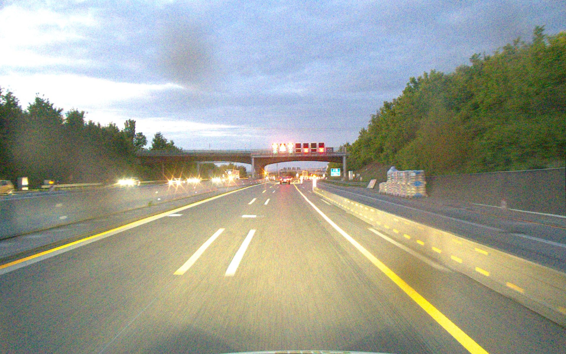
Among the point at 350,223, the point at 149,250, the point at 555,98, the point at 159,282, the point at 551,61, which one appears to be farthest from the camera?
the point at 551,61

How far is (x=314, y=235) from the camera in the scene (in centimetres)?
1247

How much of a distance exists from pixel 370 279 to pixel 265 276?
1581mm

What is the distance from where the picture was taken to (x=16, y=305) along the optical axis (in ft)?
18.4

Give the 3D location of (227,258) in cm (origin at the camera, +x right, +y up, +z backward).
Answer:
(-112, -150, -888)

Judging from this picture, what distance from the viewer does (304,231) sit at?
44.1 ft

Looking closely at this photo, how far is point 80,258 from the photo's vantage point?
29.0ft

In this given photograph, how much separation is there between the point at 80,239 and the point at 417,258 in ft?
25.1

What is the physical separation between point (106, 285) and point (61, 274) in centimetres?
111

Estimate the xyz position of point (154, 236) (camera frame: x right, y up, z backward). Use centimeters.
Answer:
(-330, -148, -1181)

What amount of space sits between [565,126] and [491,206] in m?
4.56

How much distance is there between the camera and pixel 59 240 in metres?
10.5

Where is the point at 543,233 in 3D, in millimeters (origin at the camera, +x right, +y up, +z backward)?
(6867, -1522, -12793)

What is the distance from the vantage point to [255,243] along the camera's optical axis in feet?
35.7

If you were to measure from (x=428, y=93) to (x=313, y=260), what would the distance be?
49.4 meters

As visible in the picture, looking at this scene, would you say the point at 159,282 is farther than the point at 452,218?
No

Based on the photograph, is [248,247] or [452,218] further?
[452,218]

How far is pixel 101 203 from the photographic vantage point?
16516mm

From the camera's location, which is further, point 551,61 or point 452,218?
point 551,61

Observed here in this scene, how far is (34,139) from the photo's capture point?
215 ft

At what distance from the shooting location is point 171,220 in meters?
16.2

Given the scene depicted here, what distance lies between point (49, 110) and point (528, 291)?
79.2 meters

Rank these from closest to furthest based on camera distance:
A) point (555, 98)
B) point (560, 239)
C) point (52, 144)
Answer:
point (560, 239)
point (555, 98)
point (52, 144)
